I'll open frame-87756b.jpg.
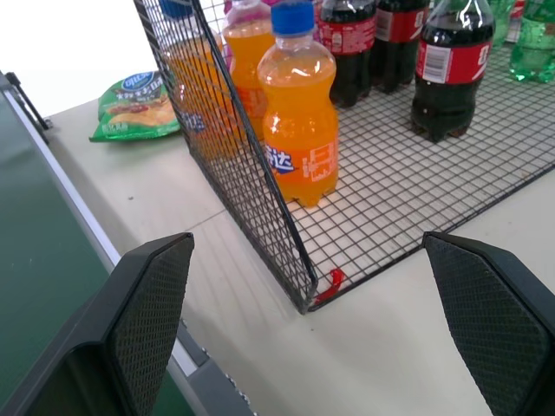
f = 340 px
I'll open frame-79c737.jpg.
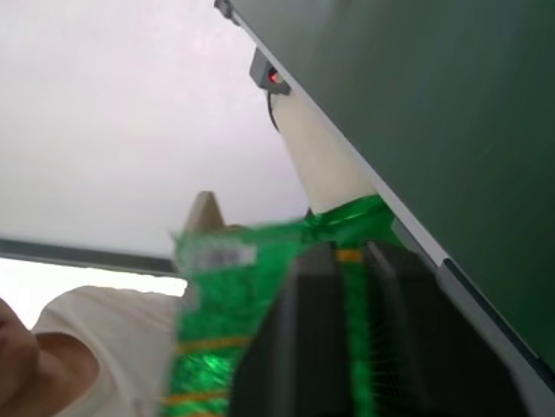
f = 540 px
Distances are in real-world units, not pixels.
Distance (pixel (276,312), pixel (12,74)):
90.6 cm
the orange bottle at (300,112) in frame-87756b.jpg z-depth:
24.6 cm
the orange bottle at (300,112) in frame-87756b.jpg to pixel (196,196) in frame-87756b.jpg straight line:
14.8 cm
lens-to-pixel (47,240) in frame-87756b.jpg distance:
21.9 cm
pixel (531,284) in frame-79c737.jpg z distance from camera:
12.3 cm
